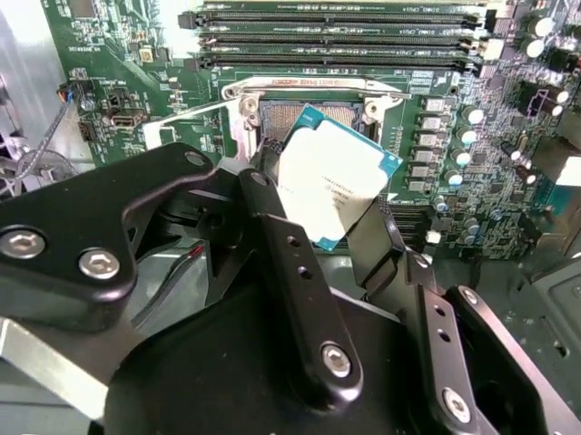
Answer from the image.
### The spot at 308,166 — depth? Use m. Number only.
0.144

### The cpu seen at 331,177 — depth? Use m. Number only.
0.147

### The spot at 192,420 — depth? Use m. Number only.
0.051

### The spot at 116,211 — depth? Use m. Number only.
0.075

